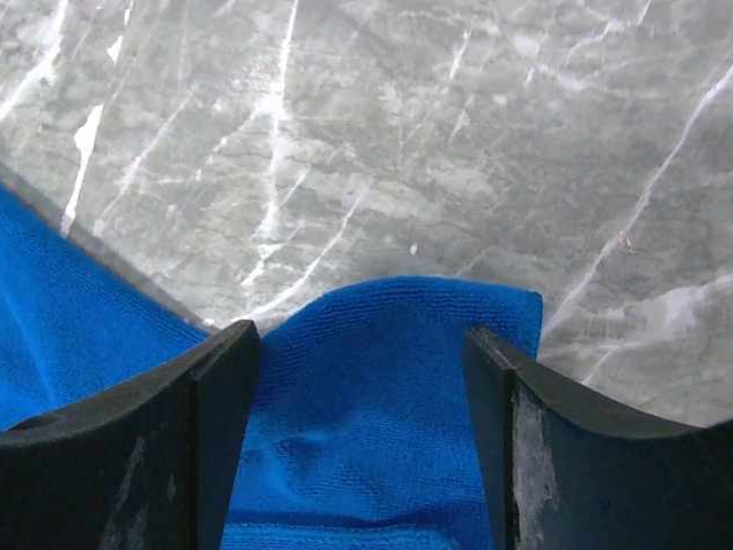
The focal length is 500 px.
Determine how far the end effector tips are from the bright royal-blue terry towel at (21,329). Measure in inches. Just the number.
6.3

